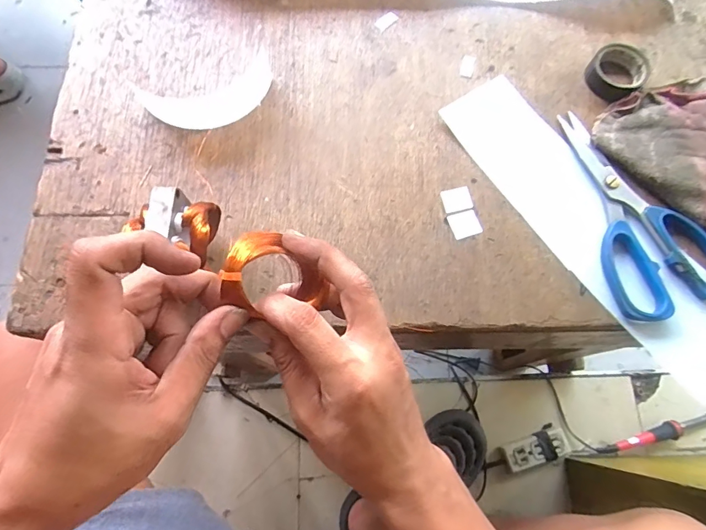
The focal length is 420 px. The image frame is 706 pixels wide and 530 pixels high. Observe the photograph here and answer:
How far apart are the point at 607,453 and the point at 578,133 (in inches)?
24.37

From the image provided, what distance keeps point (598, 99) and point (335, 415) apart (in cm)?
34.5

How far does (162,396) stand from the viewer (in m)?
0.207

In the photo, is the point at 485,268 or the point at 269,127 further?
the point at 269,127

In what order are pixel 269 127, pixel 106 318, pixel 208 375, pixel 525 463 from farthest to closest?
pixel 525 463
pixel 269 127
pixel 208 375
pixel 106 318

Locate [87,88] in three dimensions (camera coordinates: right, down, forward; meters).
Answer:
(-0.224, -0.149, 0.365)

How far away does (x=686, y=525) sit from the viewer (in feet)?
1.021

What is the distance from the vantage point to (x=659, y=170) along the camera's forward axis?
1.069 feet

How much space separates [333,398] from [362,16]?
1.127 feet

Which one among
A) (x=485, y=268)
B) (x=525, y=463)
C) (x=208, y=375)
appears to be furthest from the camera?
(x=525, y=463)

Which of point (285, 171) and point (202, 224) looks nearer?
point (202, 224)

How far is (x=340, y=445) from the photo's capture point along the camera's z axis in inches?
9.02

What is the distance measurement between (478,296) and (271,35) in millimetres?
293

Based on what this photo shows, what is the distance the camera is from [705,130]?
1.151 ft

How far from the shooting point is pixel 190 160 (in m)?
0.346

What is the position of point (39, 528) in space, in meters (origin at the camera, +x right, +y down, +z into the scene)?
(-0.136, 0.115, 0.189)

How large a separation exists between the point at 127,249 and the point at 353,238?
171 millimetres

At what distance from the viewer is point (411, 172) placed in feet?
1.126

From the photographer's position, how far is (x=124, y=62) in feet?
1.226

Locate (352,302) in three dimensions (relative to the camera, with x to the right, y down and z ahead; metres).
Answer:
(0.000, 0.021, 0.236)

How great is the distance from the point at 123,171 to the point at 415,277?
244 mm

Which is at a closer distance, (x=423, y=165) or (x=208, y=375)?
(x=208, y=375)

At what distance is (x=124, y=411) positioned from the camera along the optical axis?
193 millimetres
